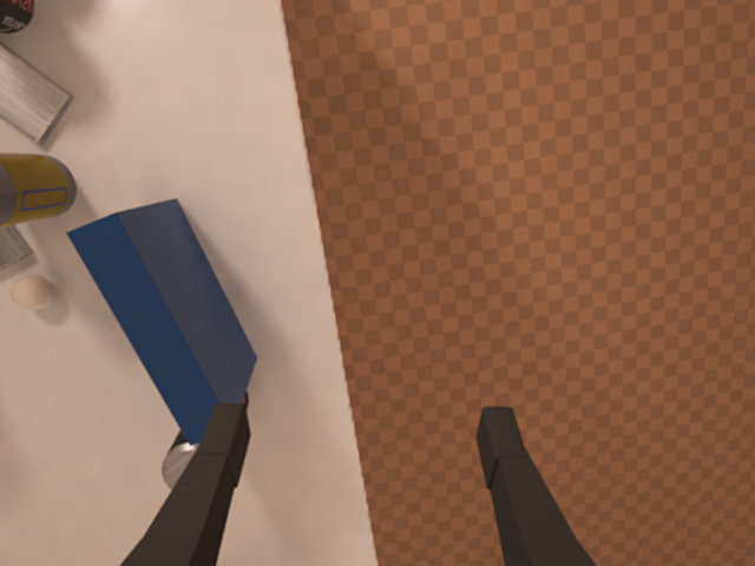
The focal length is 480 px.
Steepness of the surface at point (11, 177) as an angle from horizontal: 90°
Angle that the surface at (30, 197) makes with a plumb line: 0°
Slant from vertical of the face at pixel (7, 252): 90°
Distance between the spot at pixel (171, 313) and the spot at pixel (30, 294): 197 millimeters
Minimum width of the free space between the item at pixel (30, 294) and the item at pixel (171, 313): 107 millimeters
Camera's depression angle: 75°
